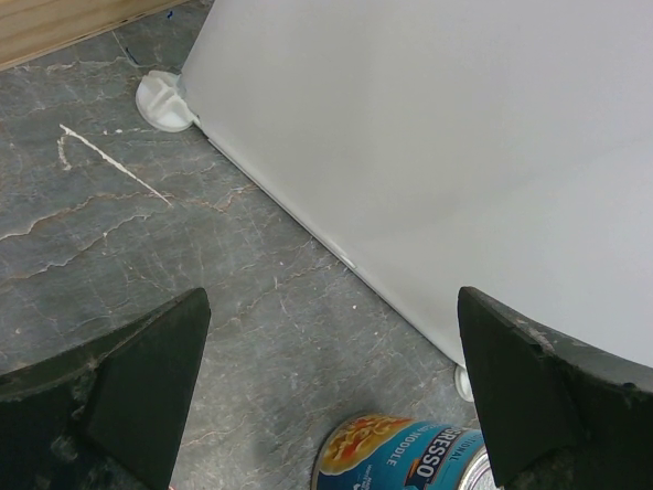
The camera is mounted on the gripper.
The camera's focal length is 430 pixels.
Estimate the distance between the camera and the point at [95, 422]. In centimetres, please. A rough figure will do. Answer: About 9 cm.
Can you tell how much farther the camera is from the point at [201, 216] than from the point at [538, 379] in centimetres? A rough figure will do. Answer: About 18 cm.
what depth is the point at [407, 228] at
In centimetres, please. A rough figure will do. Answer: About 24 cm.
Distance from camera: which is greater, the point at [434, 78] or the point at [257, 327]? Answer: The point at [257, 327].
